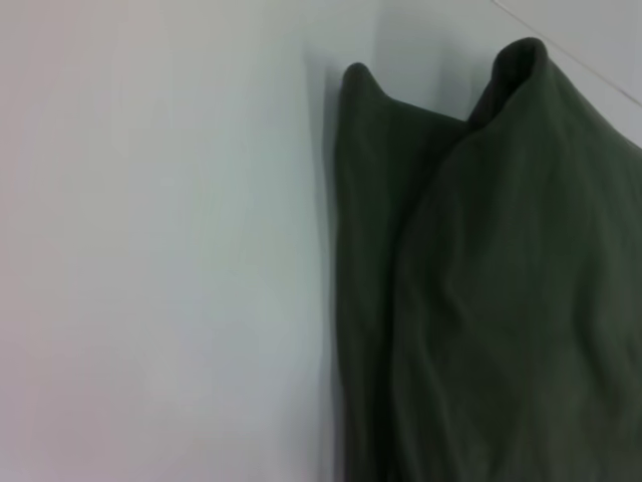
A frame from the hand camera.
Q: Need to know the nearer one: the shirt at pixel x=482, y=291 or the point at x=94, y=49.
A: the point at x=94, y=49
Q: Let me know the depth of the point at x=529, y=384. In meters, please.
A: Around 0.243 m.
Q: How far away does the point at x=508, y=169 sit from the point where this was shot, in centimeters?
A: Approximately 25.4 cm.
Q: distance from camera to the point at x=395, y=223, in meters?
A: Estimated at 0.254 m.
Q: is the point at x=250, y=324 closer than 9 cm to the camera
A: no
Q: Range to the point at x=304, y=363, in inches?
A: 8.7 in from the camera.
